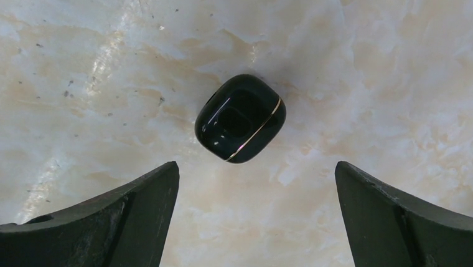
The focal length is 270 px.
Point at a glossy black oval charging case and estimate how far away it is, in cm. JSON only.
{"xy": [241, 118], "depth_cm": 15.4}
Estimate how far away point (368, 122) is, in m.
0.198
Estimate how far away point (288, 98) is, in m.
0.179
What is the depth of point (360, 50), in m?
0.173
